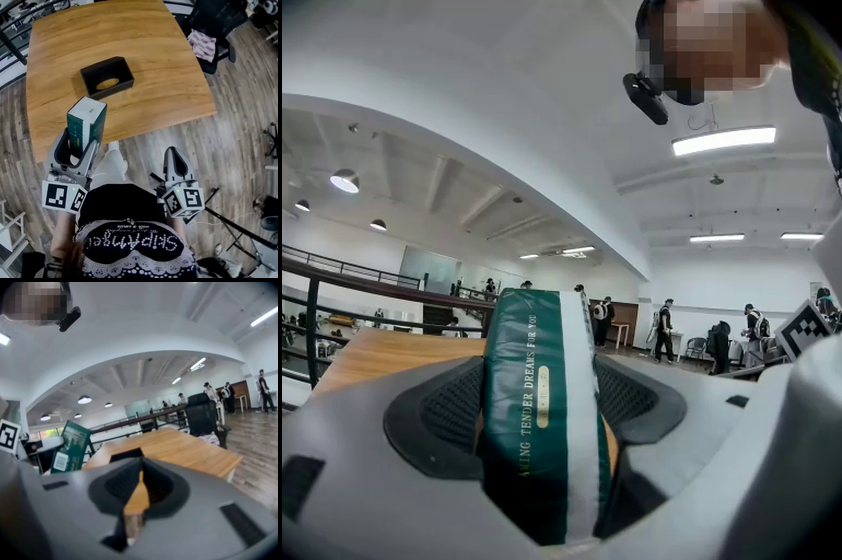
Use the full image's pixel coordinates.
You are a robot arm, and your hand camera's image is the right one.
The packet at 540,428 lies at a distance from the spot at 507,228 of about 5.94 m.
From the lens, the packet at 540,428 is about 0.06 m away.
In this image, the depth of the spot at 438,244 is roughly 4.86 m.
